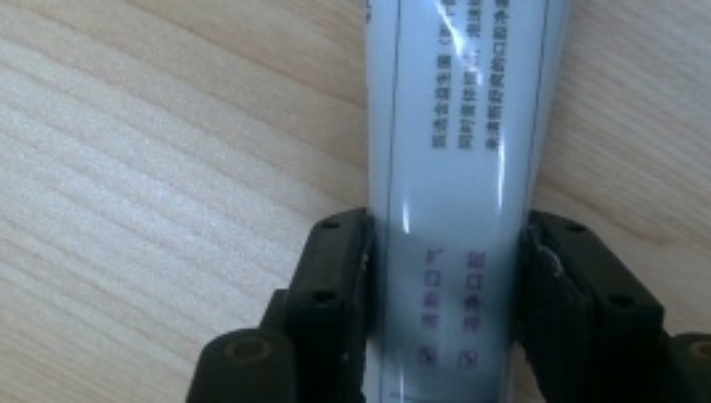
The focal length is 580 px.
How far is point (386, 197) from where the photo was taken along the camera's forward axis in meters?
0.083

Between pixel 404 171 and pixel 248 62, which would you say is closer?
pixel 404 171

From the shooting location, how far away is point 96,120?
124 mm

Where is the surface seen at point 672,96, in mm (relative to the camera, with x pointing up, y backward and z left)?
(21, -113, -64)

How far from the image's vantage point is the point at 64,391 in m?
0.132

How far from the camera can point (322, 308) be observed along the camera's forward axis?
0.071 metres

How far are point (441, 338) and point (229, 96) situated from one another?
2.68 inches

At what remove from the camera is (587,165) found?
0.381 ft

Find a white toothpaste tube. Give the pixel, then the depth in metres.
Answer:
[465, 115], 0.079 metres

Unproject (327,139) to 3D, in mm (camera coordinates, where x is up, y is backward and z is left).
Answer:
(13, -120, 5)

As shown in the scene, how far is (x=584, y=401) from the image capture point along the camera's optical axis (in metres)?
0.071

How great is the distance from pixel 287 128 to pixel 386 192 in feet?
0.145

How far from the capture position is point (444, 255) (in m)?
0.081

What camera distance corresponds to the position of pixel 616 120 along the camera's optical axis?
11.5cm

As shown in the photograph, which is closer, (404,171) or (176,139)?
(404,171)

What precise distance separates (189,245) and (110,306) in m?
0.023

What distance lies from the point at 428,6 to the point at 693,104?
6.8 centimetres
